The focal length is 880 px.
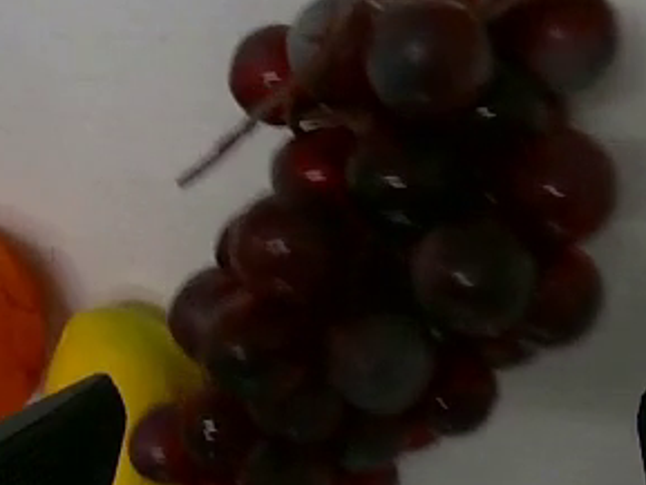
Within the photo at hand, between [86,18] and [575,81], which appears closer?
[575,81]

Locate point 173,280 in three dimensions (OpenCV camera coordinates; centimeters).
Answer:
(-3.9, 1.0, 23.9)

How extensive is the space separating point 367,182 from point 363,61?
0.065 feet

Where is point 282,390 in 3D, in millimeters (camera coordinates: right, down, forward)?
(-7, 27, 159)

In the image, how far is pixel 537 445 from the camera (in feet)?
0.719

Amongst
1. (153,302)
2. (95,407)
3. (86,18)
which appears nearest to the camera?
(95,407)

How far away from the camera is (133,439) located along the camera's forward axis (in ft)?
0.685

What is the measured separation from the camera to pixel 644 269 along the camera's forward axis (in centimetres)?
19.0

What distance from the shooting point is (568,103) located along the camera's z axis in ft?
0.593

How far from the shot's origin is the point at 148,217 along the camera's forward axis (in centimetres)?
23.4

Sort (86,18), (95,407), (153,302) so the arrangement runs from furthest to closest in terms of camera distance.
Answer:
1. (153,302)
2. (86,18)
3. (95,407)

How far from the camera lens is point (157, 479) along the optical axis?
205 millimetres

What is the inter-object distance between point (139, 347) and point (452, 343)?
0.097m

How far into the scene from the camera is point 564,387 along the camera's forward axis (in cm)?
20.9

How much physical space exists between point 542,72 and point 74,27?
0.118m

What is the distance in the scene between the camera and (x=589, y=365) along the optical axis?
0.671 feet

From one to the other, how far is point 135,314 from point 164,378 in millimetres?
20

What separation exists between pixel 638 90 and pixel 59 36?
136 millimetres

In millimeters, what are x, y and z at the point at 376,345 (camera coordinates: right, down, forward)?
(10, 18, 153)

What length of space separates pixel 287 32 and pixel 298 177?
0.108 ft

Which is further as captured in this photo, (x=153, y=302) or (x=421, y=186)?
(x=153, y=302)

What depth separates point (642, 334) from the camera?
7.72 inches

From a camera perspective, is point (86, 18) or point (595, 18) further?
point (86, 18)
